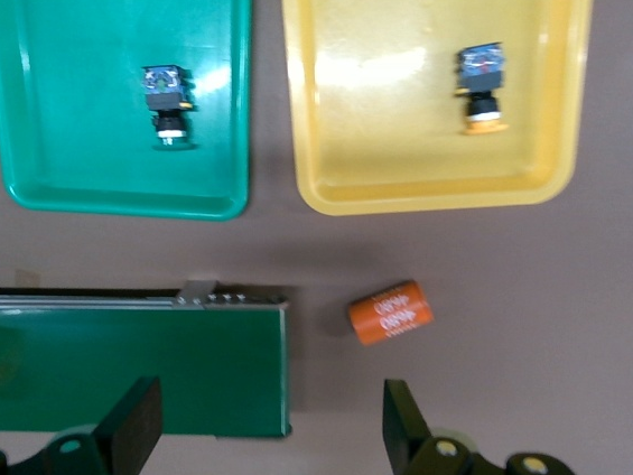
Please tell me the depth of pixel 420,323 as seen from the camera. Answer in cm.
45.7 centimetres
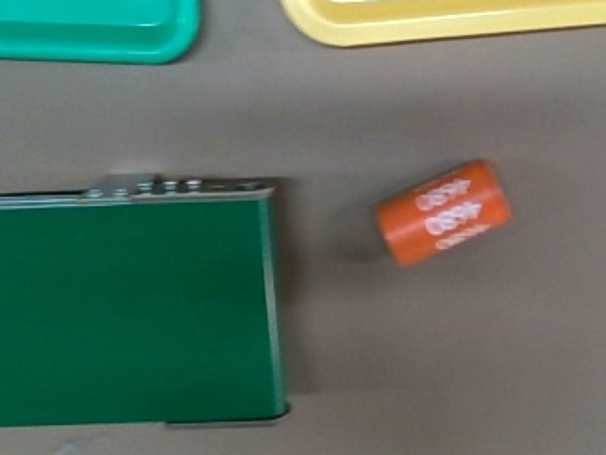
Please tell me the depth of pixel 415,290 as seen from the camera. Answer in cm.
51.4 centimetres
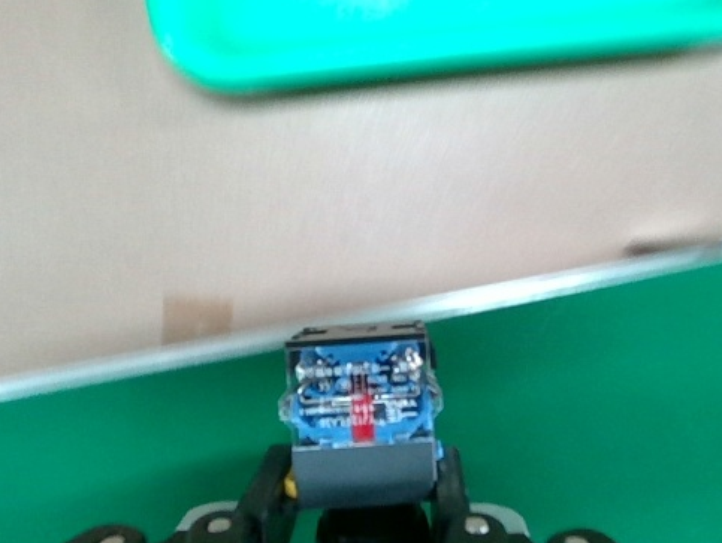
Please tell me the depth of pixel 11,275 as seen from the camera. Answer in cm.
25.3 centimetres
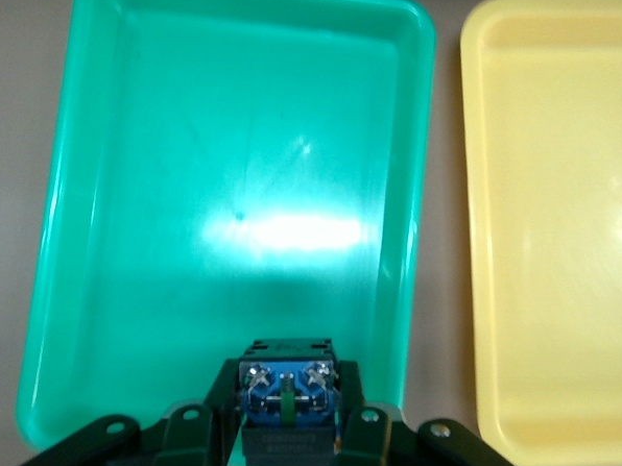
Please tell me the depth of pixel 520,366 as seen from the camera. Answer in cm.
29.6 centimetres
